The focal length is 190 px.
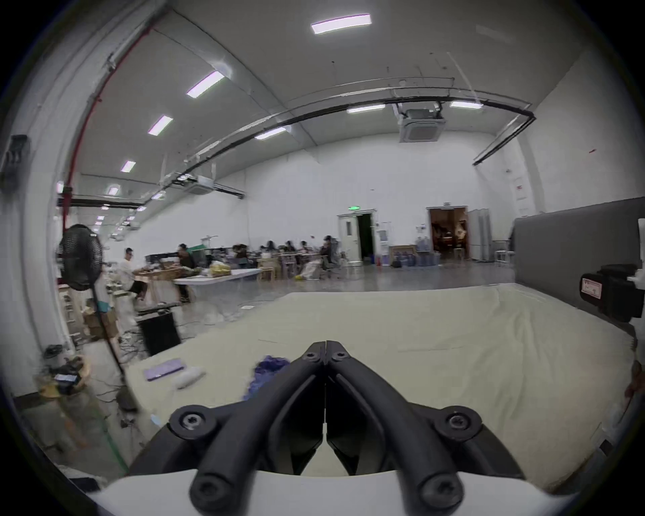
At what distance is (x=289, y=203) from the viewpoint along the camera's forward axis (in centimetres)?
798.1

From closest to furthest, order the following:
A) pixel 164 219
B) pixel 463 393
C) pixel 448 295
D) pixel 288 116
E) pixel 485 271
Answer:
pixel 463 393, pixel 448 295, pixel 485 271, pixel 288 116, pixel 164 219

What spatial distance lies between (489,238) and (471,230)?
851 millimetres

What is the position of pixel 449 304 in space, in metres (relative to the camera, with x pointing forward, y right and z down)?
(0.935, 0.737, 0.269)

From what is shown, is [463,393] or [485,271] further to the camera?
[485,271]

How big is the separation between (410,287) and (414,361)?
3406 millimetres

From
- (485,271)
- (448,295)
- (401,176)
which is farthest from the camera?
(401,176)

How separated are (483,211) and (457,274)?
2.887 meters

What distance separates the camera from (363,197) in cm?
702.6

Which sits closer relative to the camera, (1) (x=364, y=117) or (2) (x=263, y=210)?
(1) (x=364, y=117)

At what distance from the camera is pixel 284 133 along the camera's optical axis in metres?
6.160

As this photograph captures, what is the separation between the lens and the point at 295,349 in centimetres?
68.8

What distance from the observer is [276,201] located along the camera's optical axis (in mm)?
8161

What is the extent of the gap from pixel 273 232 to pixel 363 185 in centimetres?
434.1

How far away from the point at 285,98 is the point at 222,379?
6.217 metres

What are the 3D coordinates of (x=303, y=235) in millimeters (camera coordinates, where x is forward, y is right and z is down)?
(7891, -803, -968)

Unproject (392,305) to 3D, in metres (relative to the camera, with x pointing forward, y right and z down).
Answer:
(1.097, 0.428, 0.287)

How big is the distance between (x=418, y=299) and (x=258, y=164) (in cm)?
948.7

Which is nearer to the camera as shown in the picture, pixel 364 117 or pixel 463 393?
pixel 463 393

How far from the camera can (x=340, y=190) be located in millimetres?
7268

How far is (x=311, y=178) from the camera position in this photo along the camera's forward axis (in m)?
7.591

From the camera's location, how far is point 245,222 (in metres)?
8.743

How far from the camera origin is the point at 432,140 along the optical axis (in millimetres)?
3562
